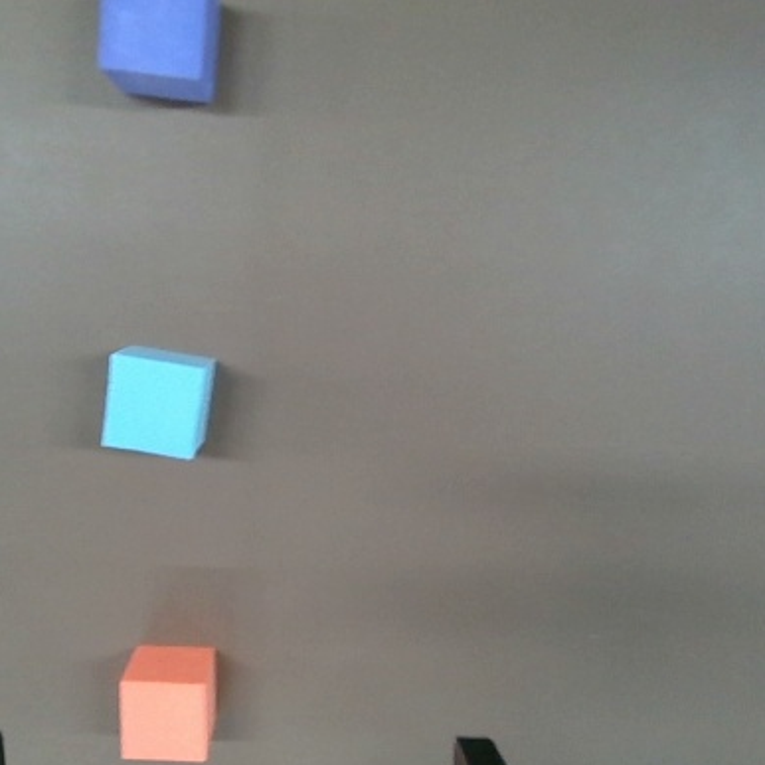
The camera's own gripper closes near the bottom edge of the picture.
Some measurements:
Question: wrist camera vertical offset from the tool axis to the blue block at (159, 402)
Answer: 6.8 centimetres up

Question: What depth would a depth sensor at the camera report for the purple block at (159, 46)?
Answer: 43.9 centimetres

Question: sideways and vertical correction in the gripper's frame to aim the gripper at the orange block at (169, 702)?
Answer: 7.0 centimetres left / 14.5 centimetres down

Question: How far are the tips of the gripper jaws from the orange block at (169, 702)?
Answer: 40.0 centimetres

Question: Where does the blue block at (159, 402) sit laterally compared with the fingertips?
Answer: 6.8 centimetres left

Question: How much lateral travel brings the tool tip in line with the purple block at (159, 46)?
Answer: 6.1 centimetres left

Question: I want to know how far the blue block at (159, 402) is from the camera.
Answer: 48.7 centimetres

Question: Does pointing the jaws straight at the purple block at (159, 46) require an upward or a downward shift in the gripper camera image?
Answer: up

